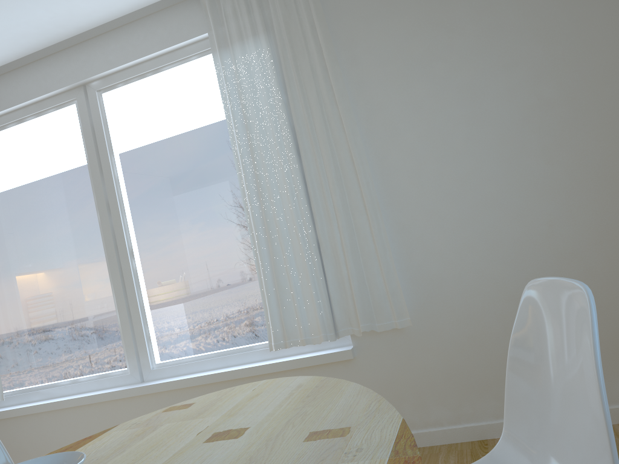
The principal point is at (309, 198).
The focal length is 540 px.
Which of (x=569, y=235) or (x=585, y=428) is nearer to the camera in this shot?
(x=585, y=428)

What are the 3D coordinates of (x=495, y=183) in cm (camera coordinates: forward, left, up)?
(264, -92, 7)

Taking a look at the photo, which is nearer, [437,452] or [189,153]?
[437,452]

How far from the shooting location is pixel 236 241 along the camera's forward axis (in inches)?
124

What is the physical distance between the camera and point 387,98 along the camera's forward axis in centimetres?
281

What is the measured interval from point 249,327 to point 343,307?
654mm

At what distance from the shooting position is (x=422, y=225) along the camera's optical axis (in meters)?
2.74

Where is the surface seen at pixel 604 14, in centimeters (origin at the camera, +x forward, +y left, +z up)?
(252, -139, 87)

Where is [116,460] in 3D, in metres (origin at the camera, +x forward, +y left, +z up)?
(1.21, 0.43, -0.59)

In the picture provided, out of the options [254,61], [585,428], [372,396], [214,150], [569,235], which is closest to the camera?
[585,428]

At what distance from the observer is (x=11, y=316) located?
11.9 ft

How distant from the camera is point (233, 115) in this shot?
2988 millimetres

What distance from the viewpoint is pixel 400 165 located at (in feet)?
9.12

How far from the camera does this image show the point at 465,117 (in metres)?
2.69

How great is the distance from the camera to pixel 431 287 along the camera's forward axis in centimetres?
272

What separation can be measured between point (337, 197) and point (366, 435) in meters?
1.83

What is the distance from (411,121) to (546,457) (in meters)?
1.84

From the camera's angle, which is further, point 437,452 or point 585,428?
point 437,452

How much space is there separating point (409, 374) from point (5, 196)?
2.90 metres

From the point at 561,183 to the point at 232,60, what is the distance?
184 centimetres

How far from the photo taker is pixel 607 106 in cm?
250

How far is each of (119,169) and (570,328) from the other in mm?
2888

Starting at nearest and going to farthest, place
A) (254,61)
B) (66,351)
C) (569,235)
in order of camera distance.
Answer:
(569,235) → (254,61) → (66,351)
